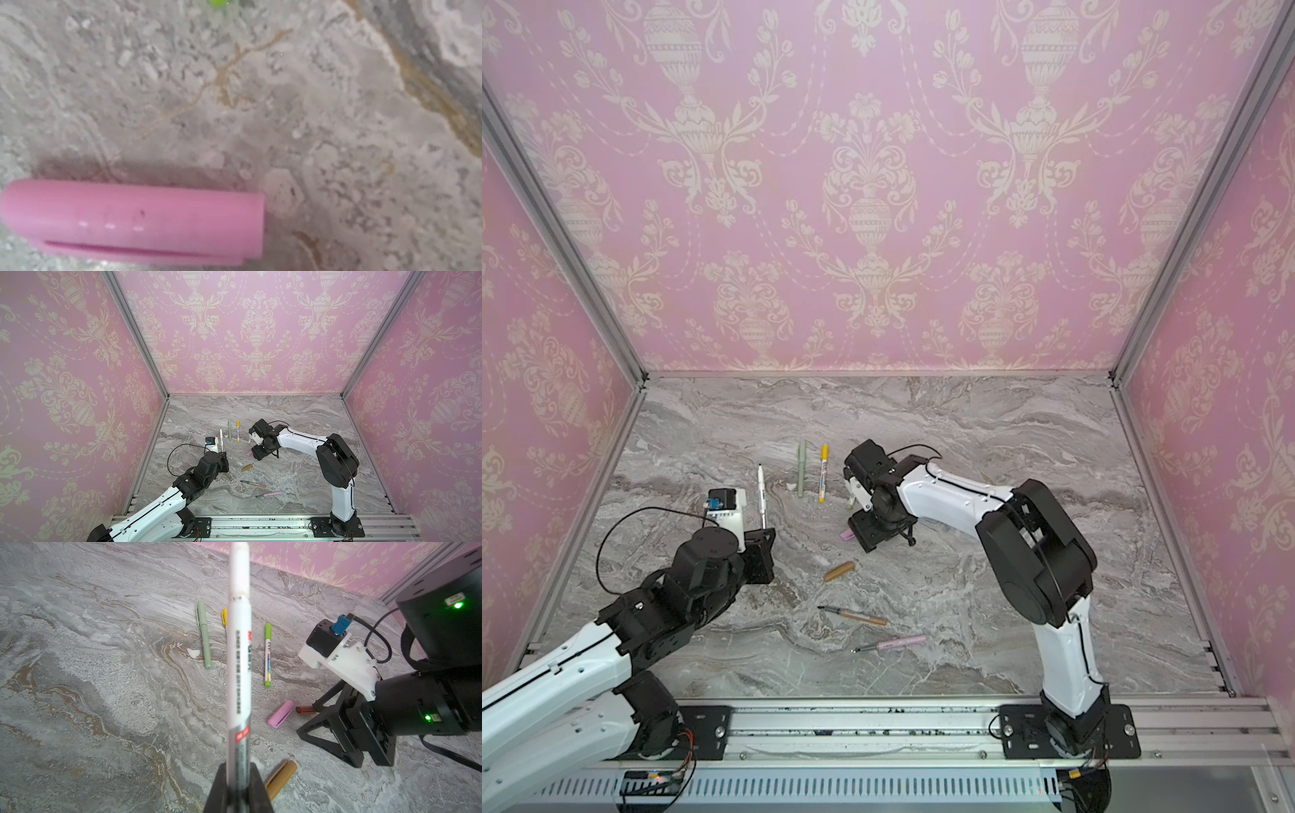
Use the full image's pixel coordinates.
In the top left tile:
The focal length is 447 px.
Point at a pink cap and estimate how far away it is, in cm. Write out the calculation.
Pixel: (139, 223)
Opposite edges: (129, 261), (133, 185)
Size in the image = sqrt((133 - 129)^2 + (261 - 185)^2) = 76 px
Real size ≈ 1.7 cm
Depth = focal length * real size / size in the image = 447 * 1.7 / 76 = 10.0 cm
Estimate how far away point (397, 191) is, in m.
0.10
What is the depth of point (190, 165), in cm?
10.2
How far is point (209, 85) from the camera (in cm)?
9.9
